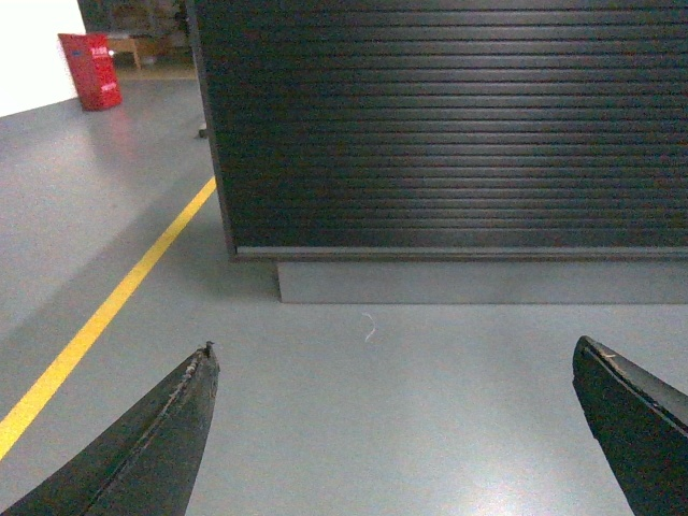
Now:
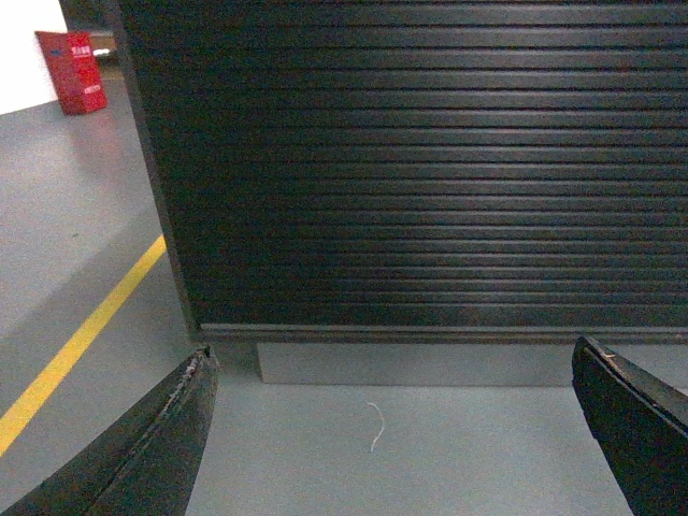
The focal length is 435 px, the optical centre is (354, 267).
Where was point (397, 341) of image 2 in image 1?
[386, 263]
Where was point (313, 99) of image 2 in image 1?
[327, 77]
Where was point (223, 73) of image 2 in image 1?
[265, 58]
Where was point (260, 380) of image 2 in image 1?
[279, 299]
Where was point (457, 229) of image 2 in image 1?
[429, 174]
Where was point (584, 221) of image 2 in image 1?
[520, 168]
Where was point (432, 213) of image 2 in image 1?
[411, 161]
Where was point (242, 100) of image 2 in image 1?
[277, 77]
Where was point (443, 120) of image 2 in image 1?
[418, 93]
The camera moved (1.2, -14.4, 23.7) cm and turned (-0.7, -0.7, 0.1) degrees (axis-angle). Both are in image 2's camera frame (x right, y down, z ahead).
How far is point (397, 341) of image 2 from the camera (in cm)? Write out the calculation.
Match in image 1: (386, 263)
Lens distortion: small
With the camera's turn undone = (386, 263) rotated by (0.7, 0.7, -0.1) degrees = (391, 258)
Disparity in y = 258 - 341 = -83 px
Pixels from centre = 258 - 267 = -9 px
Depth = (focal length * move down - pixels from centre * move ahead) / disparity = (435 * (-14.4) - (-9) * 23.7) / (-83) = (-6264 - (-213.3)) / (-83) = -6050.7 / (-83) = 72.9 cm
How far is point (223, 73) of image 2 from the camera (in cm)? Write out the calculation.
Match in image 1: (265, 58)
Lens distortion: small
With the camera's turn undone = (265, 58) rotated by (0.7, 0.7, -0.1) degrees = (270, 52)
Disparity in x = 270 - 223 = 47 px
Pixels from centre = 270 - 354 = -84 px
Depth = (focal length * move right - pixels from centre * move ahead) / disparity = (435 * 1.2 - (-84) * 23.7) / 47 = (522 - (-1990.8)) / 47 = 2512.8 / 47 = 53.5 cm
